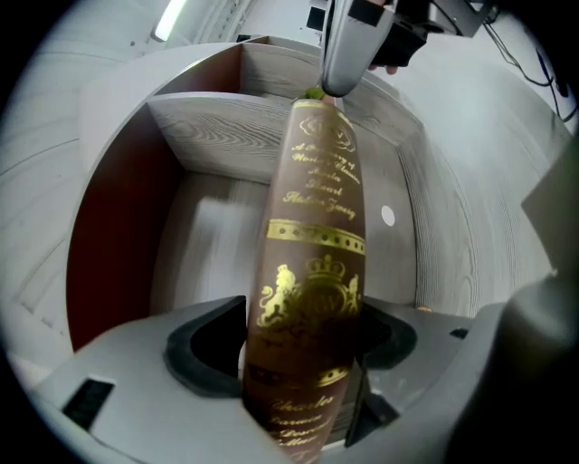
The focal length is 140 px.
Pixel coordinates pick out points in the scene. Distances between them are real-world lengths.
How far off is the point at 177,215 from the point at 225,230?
0.08 m

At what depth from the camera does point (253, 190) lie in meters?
0.21

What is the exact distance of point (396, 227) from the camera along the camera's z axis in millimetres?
286

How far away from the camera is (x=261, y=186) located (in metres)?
0.21

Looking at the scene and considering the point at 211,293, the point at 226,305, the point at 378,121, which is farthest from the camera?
the point at 378,121

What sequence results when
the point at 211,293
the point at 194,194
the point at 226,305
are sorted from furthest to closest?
1. the point at 194,194
2. the point at 211,293
3. the point at 226,305

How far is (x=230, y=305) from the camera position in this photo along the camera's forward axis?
0.09 m

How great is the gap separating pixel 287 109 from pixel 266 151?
0.06m

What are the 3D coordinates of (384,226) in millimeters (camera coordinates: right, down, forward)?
(212, -10, 274)

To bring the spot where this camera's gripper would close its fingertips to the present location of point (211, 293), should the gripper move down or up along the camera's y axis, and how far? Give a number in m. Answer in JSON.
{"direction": "down", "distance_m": 0.033}

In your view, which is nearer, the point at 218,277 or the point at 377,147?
the point at 218,277

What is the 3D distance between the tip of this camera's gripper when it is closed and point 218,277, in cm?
12.5

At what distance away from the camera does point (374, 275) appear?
0.24 m

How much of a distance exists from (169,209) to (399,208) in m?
0.50

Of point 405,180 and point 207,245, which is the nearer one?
point 207,245

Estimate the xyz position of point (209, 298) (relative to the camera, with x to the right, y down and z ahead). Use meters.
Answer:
(-0.113, 0.094, 0.160)

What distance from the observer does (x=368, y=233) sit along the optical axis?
10.04 inches

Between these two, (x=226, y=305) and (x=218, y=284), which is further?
(x=218, y=284)

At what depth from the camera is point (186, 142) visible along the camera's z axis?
0.421 feet

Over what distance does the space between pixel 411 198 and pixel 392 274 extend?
0.25m

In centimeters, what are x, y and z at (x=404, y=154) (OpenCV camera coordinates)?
(37.6, -25.3, 33.9)

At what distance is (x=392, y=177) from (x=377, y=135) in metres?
0.17

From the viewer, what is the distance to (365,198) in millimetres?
274

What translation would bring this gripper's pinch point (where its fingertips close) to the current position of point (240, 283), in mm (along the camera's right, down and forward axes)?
(-79, 20, 66)

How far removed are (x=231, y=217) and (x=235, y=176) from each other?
0.07 meters

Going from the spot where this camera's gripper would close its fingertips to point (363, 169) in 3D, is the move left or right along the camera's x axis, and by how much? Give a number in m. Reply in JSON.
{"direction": "right", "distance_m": 0.167}

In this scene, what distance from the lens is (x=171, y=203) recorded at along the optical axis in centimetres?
17.0
